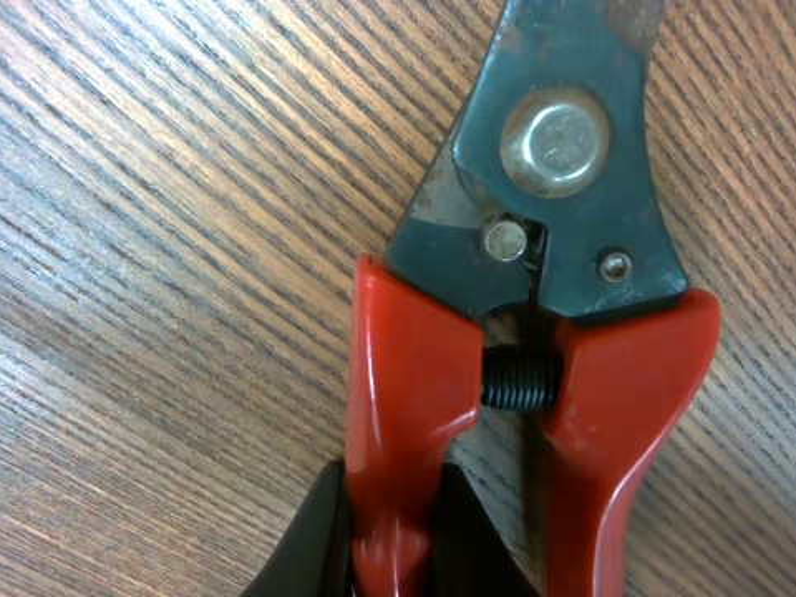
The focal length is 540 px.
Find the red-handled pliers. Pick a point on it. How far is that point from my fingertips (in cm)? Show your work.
Where the fingertips would meet: at (392, 491), depth ~ 9.5 cm
Red-handled pliers: at (531, 226), depth ~ 7.0 cm
Forward = object depth - fingertip depth = 7.0 - 9.5 = -2.5 cm
Right of the fingertips ~ 1.8 cm
Down from the fingertips ~ -4.3 cm
Straight-line distance = sqrt(forward**2 + right**2 + down**2) = sqrt((-2.5)**2 + 1.8**2 + (-4.3)**2) = 5.3 cm
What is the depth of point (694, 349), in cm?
7.3
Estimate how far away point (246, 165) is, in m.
0.08
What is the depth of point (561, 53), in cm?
6.2
